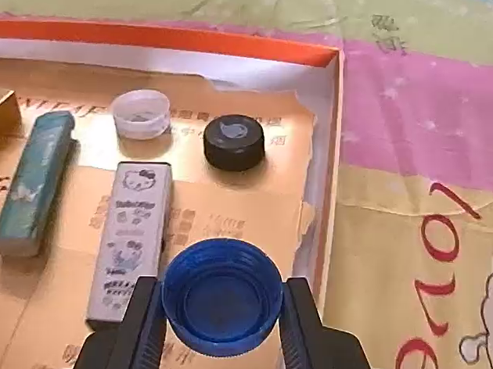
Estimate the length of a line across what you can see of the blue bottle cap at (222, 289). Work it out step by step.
Actual size ≈ 3.1 cm
Edges: (222, 238), (222, 357)
Apparent size = 357 − 238 = 119 px
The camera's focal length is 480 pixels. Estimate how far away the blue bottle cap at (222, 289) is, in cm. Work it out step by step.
Depth = focal length × actual size ÷ apparent size = 480 × 3.1 ÷ 119 = 12.5 cm
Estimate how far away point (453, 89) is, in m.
0.290
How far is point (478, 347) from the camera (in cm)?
16.8
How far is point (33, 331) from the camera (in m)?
0.173
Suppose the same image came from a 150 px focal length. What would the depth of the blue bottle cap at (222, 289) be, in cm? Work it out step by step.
Depth = focal length × actual size ÷ apparent size = 150 × 3.1 ÷ 119 = 3.9 cm
